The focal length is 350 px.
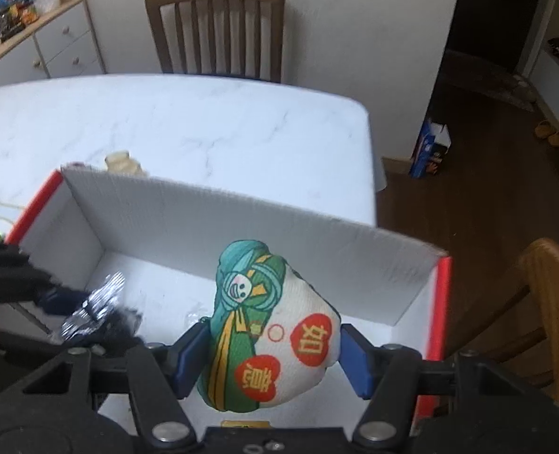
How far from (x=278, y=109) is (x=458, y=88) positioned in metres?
2.091

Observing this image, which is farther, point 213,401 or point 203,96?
point 203,96

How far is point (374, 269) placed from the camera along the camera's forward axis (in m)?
0.218

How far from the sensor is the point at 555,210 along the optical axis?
1.376 m

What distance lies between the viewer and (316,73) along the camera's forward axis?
1.173 metres

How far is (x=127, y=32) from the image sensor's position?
1.109 meters

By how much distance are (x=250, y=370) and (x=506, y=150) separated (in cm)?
202.5

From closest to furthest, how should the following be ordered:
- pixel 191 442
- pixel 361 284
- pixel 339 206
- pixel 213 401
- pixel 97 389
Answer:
pixel 191 442 → pixel 97 389 → pixel 213 401 → pixel 361 284 → pixel 339 206

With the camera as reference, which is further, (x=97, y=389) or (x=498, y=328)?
(x=498, y=328)

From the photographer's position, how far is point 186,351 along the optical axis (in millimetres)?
106

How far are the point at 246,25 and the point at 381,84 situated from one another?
0.511m

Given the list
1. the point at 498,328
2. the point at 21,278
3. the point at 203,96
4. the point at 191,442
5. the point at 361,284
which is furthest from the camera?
the point at 498,328

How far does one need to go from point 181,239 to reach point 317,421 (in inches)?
6.66

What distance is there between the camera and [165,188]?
218 millimetres

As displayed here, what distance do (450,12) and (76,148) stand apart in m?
1.099

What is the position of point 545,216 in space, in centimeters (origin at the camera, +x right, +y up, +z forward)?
(129.3, 7.5, 134.8)

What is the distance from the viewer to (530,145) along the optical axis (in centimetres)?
168.0

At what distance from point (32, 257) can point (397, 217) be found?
1277 millimetres

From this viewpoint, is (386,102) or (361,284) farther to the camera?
(386,102)

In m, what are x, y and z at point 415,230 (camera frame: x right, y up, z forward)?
(0.522, -0.009, 1.278)

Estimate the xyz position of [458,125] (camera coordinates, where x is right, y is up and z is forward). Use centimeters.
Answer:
(99.6, 57.9, 172.0)

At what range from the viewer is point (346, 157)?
1.291 ft

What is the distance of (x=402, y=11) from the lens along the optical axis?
914 millimetres
